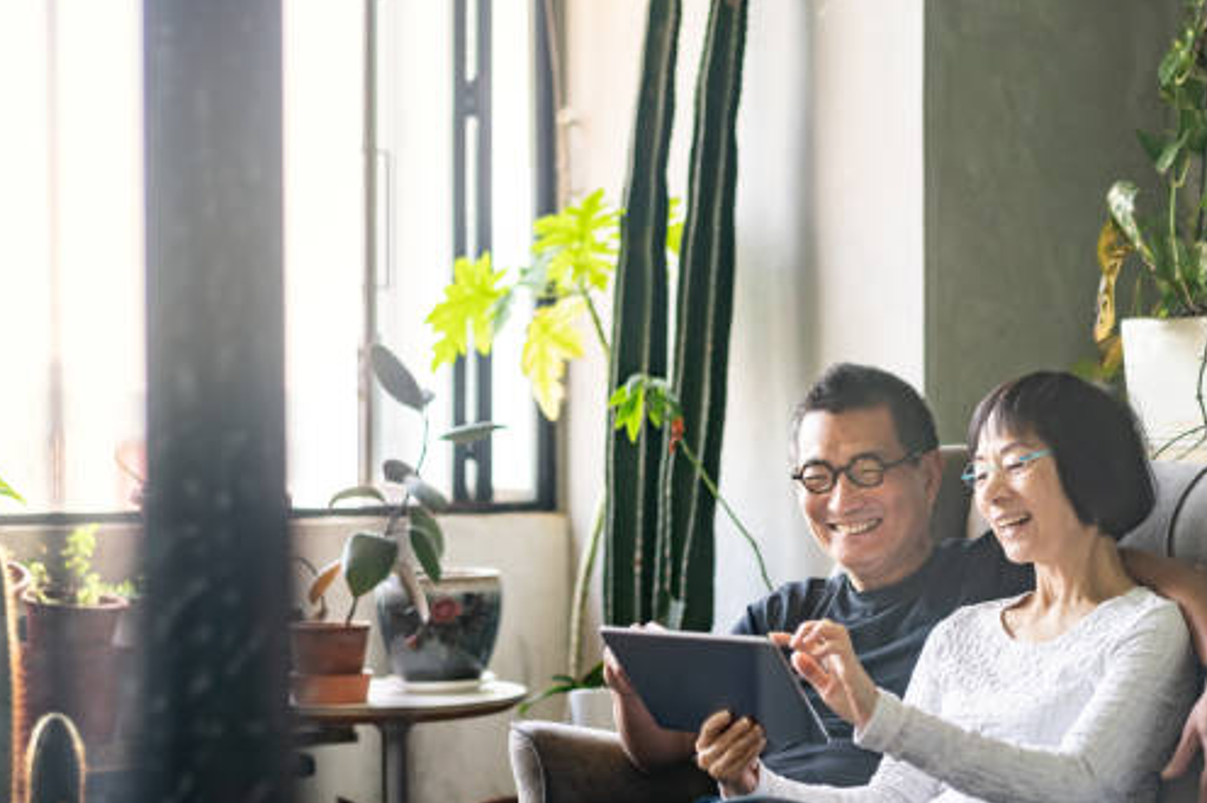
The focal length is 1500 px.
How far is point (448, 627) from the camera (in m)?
2.361
